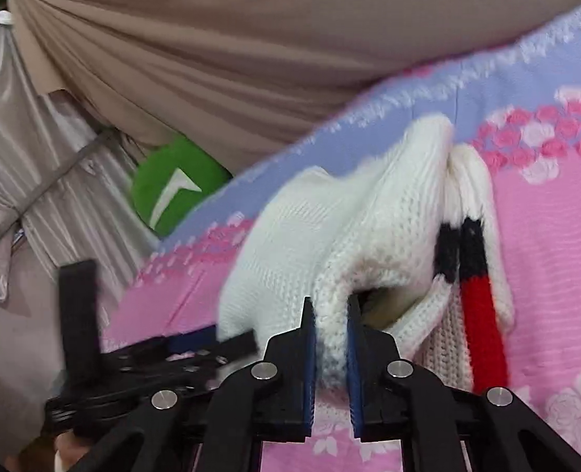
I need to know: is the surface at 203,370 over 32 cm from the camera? No
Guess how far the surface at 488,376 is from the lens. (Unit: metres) I'd say 0.127 m.
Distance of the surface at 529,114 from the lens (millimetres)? The surface at 529,114 sits about 257 mm away.
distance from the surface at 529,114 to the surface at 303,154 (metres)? I'd say 0.400 m.
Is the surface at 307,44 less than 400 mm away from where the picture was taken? No
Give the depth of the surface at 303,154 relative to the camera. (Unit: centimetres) Looks like 58.6 cm.
